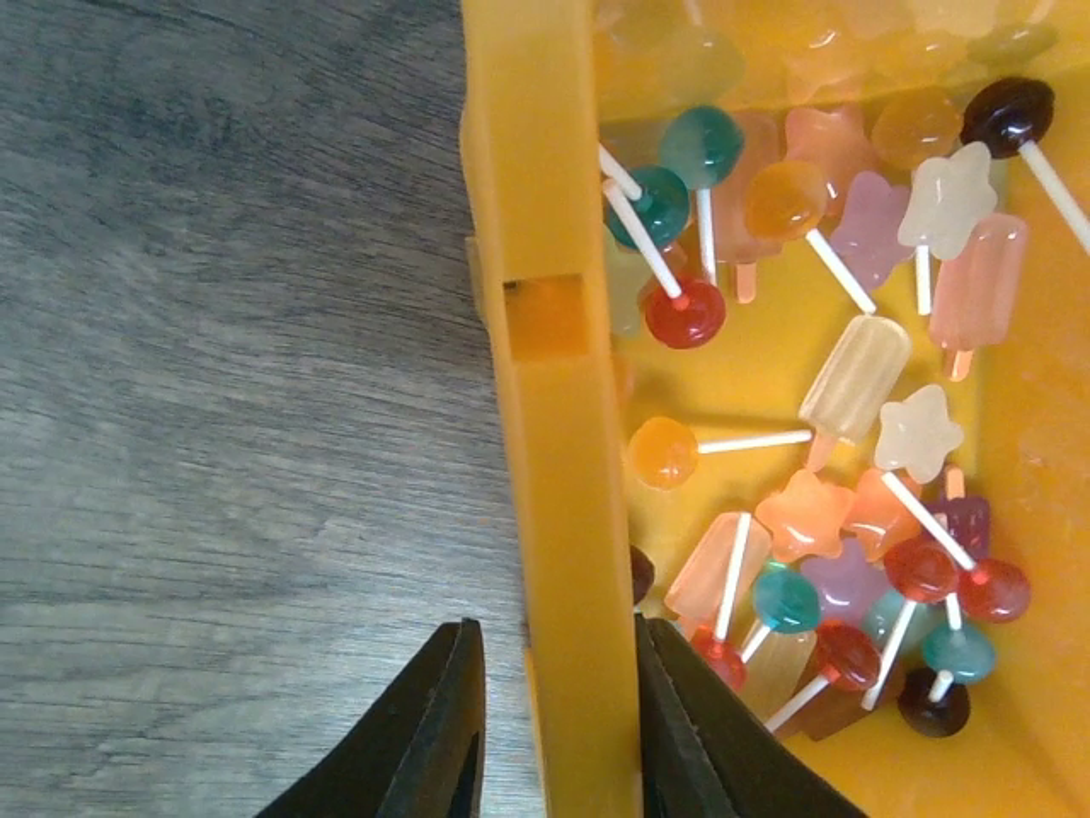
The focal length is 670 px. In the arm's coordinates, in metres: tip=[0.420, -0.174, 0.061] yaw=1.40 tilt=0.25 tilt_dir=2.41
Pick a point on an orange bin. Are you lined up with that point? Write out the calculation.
Orange bin: at (562, 69)
Where the gripper would land: (556, 658)
Offset right in the image ≈ -0.001 m
Offset up in the image ≈ 0.071 m
Image right, in the arm's axes = (cos(yaw), sin(yaw)) = (cos(1.40), sin(1.40)) = (0.170, 0.985)
Image up, in the arm's axes = (-sin(yaw), cos(yaw)) = (-0.985, 0.170)
Move = offset right * image right + offset up * image up = -0.001 * (0.170, 0.985) + 0.071 * (-0.985, 0.170) = (-0.070, 0.011) m
Target = tip + move = (0.420, -0.174) + (-0.070, 0.011) = (0.350, -0.163) m
Length of the move = sqrt((-0.070)^2 + 0.011^2) = 0.071 m
Lined up (within 0.02 m)? 0.071 >= 0.02, so no
